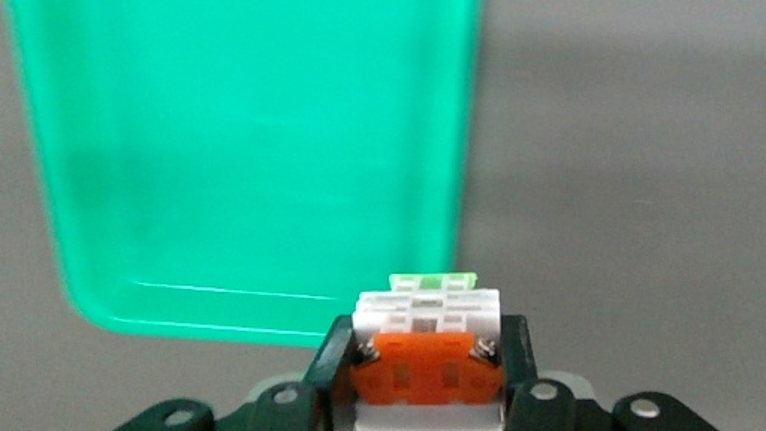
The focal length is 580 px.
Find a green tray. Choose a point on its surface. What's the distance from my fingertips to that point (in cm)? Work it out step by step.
Where the fingertips would meet: pixel (431, 373), depth ≈ 16.4 cm
Green tray: pixel (243, 14), depth ≈ 35.9 cm
Ahead = object depth − fingertip depth = 35.9 − 16.4 = 19.5 cm
Right of the fingertips ≈ -13.0 cm
Down from the fingertips ≈ -14.9 cm
Straight-line distance = √(ahead² + right² + down²) = √(19.5² + (-13.0)² + (-14.9)²) = 27.8 cm
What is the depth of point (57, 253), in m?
0.425
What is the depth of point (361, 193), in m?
0.409
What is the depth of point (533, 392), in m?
0.117
